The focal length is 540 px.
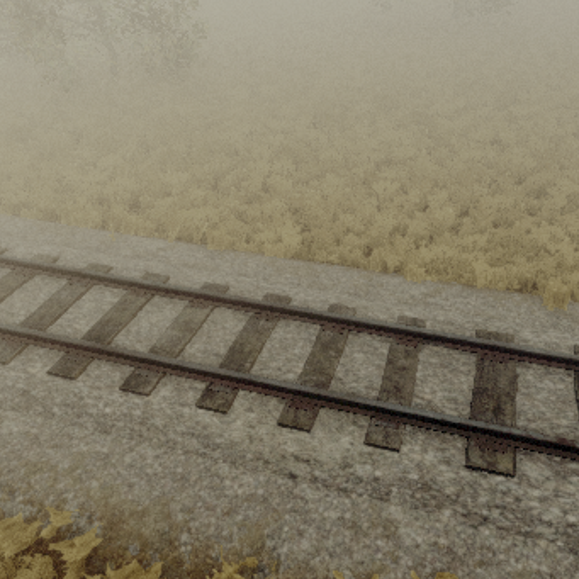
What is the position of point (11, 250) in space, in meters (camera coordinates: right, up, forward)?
(-4.98, 0.71, 10.29)

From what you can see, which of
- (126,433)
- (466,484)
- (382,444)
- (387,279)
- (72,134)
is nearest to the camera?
(466,484)

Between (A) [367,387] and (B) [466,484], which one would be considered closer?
(B) [466,484]

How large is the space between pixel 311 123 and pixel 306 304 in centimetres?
968

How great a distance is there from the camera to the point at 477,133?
50.0ft

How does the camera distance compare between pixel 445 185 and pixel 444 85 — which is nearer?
pixel 445 185

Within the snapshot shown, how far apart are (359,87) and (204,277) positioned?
13.6m

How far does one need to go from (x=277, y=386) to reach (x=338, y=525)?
186 cm

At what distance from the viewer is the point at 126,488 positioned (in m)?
6.23

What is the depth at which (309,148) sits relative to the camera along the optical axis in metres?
14.9

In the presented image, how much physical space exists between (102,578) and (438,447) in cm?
387

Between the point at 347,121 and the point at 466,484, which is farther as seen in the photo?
the point at 347,121

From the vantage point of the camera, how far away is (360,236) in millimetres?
11585

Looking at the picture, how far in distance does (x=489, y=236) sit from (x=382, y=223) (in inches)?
88.0

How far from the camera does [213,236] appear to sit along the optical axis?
34.2 feet

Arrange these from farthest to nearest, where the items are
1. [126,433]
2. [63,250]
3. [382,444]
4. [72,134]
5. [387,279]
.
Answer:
1. [72,134]
2. [63,250]
3. [387,279]
4. [126,433]
5. [382,444]

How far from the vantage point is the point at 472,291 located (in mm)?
9074

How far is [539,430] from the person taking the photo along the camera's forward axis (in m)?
6.37

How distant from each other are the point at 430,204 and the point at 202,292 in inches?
242

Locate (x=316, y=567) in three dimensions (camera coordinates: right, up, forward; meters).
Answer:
(0.29, -2.77, 5.41)

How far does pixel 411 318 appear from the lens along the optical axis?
26.7 feet

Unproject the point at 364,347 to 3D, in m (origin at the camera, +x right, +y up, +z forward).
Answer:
(1.10, -0.83, 7.74)

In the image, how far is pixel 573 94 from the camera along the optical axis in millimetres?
18617
